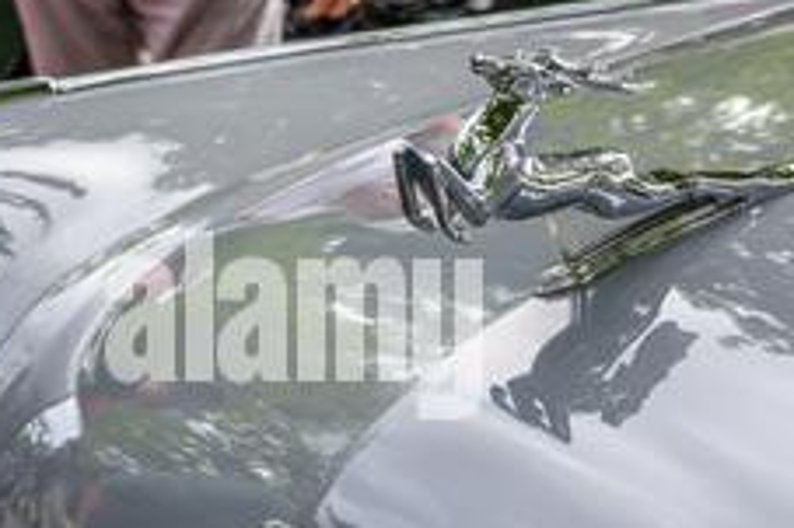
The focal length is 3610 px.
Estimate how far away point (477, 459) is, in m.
1.843
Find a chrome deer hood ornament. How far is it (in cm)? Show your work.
Position in the image: (526, 173)
Edges: (393, 155), (746, 187)
Apparent size = √((746 - 393)² + (187 - 155)²) = 354 px
Actual size ≈ 19.1 cm
Depth = focal length · actual size / apparent size = 3610 · 19.1 / 354 = 194.8 cm
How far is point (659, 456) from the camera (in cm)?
181.2
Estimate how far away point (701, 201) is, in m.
1.957
